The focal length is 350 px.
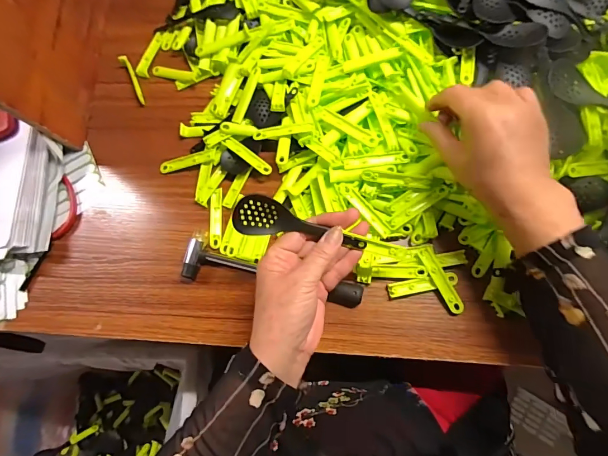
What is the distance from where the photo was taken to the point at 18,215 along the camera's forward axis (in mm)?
424

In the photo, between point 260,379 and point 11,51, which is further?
point 11,51

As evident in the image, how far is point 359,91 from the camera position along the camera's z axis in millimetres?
428

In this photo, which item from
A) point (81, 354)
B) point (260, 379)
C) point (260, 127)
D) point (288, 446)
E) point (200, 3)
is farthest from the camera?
point (81, 354)

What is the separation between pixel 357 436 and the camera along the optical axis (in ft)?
1.221

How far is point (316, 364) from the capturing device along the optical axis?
50.6cm

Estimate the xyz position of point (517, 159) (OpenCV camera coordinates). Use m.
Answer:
(0.180, -0.058, 0.298)

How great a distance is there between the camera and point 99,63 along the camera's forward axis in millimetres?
511

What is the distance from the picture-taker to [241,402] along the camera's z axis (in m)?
0.290

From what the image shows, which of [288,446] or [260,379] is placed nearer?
[260,379]

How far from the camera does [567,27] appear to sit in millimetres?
378

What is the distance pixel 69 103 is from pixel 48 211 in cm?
14.1

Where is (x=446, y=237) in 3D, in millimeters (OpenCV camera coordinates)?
(161, 10, 401)

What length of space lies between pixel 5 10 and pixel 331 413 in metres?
0.562

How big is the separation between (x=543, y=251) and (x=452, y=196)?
12.0cm

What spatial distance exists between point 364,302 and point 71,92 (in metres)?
0.456

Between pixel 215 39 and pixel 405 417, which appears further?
pixel 215 39

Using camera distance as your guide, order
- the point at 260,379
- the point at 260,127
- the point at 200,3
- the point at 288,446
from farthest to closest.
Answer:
1. the point at 200,3
2. the point at 260,127
3. the point at 288,446
4. the point at 260,379

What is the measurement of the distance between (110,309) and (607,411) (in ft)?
1.608

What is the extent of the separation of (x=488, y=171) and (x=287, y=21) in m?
0.325

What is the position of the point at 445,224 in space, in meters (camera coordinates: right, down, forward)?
(0.164, -0.004, 0.409)

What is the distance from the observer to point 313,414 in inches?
15.73

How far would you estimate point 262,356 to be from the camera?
293 mm
